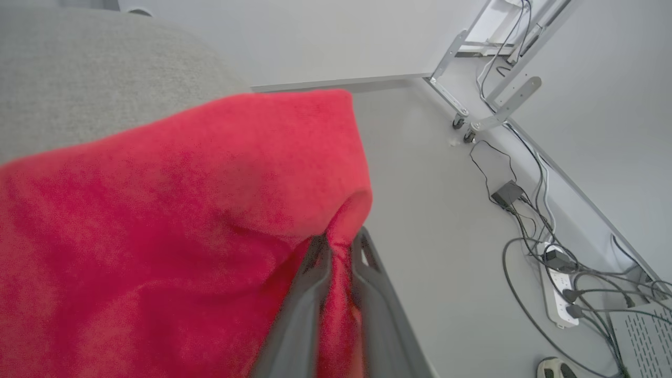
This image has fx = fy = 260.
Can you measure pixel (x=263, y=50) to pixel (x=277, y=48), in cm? 3.1 centimeters.
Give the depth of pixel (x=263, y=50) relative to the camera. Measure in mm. 483 millimeters.
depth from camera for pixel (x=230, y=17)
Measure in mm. 413 millimeters.
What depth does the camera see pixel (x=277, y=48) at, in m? 0.498 meters.
